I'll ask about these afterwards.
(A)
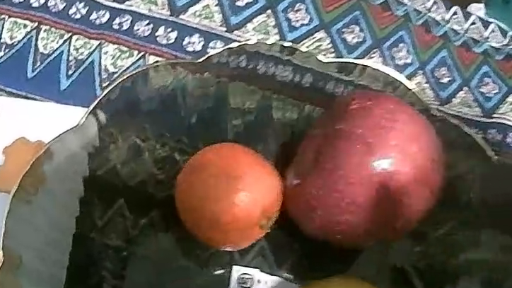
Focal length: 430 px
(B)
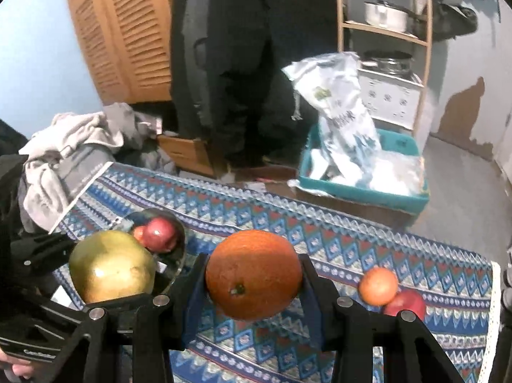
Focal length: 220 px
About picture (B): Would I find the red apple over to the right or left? right
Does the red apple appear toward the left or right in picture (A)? right
